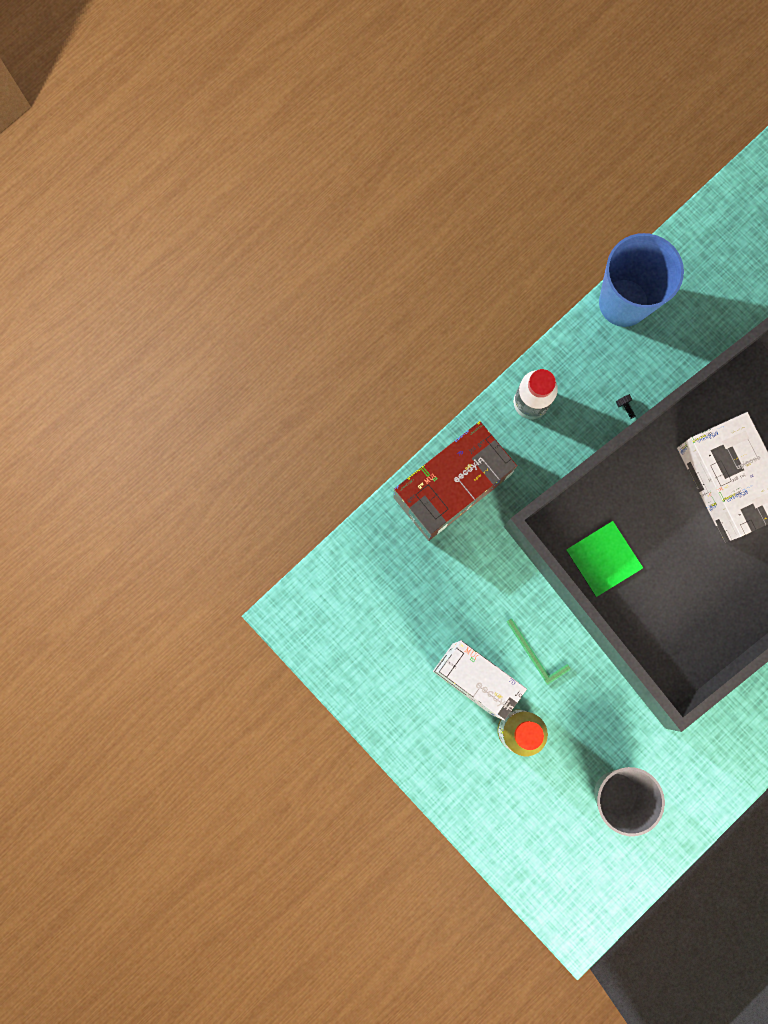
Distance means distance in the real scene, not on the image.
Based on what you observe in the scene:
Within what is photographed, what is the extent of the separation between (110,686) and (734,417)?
1330 mm

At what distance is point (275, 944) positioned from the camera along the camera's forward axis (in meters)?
2.108

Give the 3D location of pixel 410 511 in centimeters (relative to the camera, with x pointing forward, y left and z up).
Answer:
(129.2, -3.0, 0.1)

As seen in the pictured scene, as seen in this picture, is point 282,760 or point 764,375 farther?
point 282,760

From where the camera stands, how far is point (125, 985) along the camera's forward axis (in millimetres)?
2099

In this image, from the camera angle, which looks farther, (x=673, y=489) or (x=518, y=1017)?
(x=518, y=1017)

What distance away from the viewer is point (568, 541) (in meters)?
1.339

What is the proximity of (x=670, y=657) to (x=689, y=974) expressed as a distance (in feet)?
1.734

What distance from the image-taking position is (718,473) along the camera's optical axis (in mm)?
1287

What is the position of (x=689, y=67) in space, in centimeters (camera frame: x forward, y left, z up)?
(234.8, -63.6, 92.5)

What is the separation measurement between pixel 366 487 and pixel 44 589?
0.659m

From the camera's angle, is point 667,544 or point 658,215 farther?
point 658,215

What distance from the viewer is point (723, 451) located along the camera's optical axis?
50.81 inches

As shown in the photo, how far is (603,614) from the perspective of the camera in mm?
1328

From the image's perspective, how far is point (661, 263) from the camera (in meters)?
1.311

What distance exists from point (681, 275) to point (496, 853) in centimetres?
69.0

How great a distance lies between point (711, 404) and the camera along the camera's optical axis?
1.362 m

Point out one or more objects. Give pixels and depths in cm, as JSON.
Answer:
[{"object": "cup", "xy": [639, 278], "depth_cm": 136.8}, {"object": "box", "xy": [479, 680], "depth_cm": 116.8}]
